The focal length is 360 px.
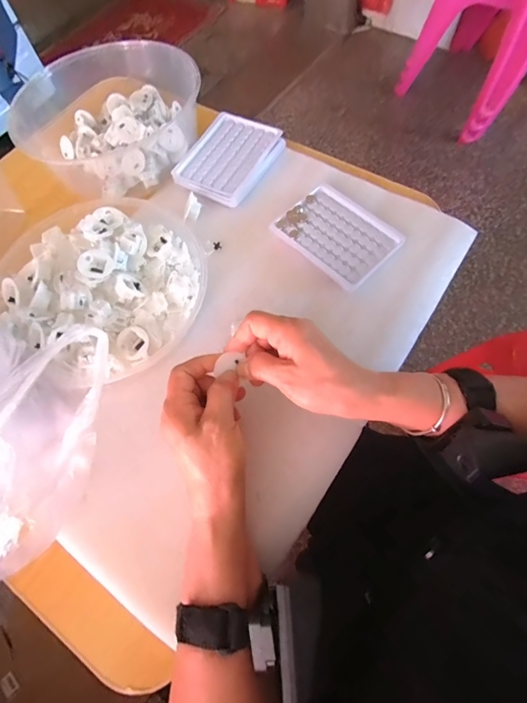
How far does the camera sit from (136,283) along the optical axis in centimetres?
38.0

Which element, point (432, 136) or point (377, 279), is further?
point (432, 136)

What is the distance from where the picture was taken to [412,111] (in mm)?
1538

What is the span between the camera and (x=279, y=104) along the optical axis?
4.258ft

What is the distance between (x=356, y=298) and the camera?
0.381 m

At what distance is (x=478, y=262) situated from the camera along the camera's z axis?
1.237 m

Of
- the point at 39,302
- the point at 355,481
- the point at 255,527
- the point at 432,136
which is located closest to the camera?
the point at 255,527

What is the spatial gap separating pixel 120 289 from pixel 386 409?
11.04 inches

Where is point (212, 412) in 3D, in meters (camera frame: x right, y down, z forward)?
(-0.039, 0.047, 0.275)

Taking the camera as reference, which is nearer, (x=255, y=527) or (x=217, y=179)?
(x=255, y=527)

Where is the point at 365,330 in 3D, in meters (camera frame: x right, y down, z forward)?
(0.106, -0.022, 0.372)

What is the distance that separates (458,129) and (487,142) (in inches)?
7.10

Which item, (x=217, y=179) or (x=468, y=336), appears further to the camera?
(x=468, y=336)

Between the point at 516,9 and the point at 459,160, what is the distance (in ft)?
1.464

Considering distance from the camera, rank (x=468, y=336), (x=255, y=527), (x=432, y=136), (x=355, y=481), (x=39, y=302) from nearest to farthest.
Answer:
(x=255, y=527), (x=39, y=302), (x=355, y=481), (x=468, y=336), (x=432, y=136)

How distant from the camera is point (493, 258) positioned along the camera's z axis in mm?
1243

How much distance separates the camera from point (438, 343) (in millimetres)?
1138

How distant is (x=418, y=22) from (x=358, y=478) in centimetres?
233.0

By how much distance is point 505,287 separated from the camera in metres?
1.212

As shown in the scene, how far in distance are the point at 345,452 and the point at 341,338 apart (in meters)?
0.114

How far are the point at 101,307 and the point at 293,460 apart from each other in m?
0.242

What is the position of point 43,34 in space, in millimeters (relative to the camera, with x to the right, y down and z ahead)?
(-1211, -1742, 1968)

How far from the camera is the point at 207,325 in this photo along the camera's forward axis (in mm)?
401
